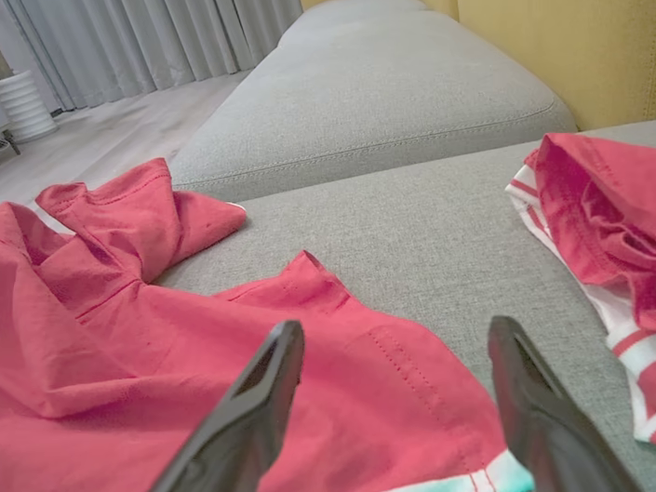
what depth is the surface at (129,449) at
6.3 inches, roughly.
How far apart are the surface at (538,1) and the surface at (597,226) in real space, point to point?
Around 25.6 inches, point to point.
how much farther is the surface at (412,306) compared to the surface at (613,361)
About 2.1 inches further away.
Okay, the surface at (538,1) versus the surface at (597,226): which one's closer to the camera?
The surface at (597,226) is closest.
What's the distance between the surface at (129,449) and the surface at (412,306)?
It comes to 4.8 inches.
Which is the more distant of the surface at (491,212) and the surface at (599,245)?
It's the surface at (491,212).
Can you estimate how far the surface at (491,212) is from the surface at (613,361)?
Best guess: 5.0 inches.
